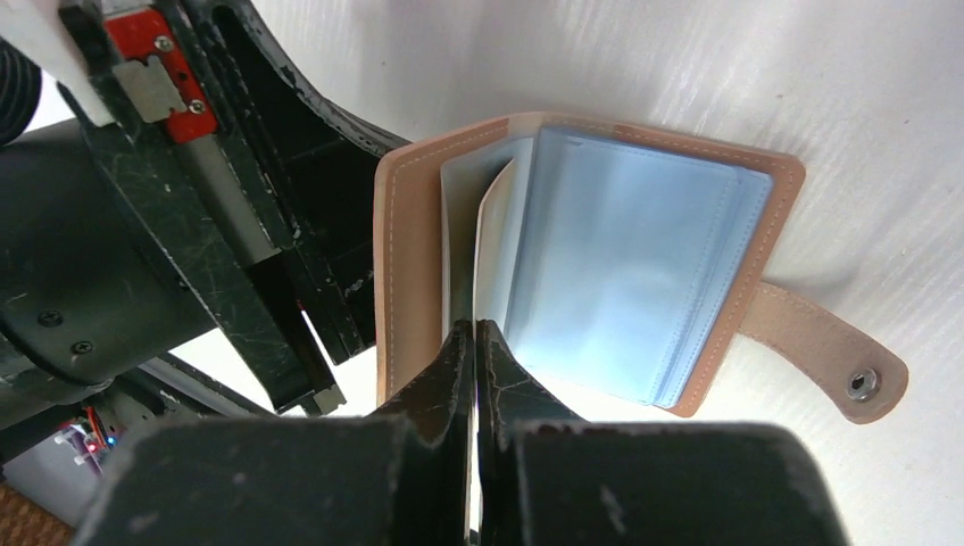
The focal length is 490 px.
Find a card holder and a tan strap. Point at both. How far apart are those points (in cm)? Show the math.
Card holder: at (728, 215), depth ≈ 16.1 cm
Tan strap: at (852, 366), depth ≈ 16.5 cm
Gap in the image plane ≈ 6.7 cm
Depth gap = 16.5 - 16.1 = 0.4 cm
Total distance = sqrt(gap in the image plane^2 + depth gap^2) = sqrt(6.7^2 + 0.4^2) = 6.7 cm
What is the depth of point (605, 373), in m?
0.203
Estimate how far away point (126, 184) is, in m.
0.079
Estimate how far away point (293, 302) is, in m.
0.122
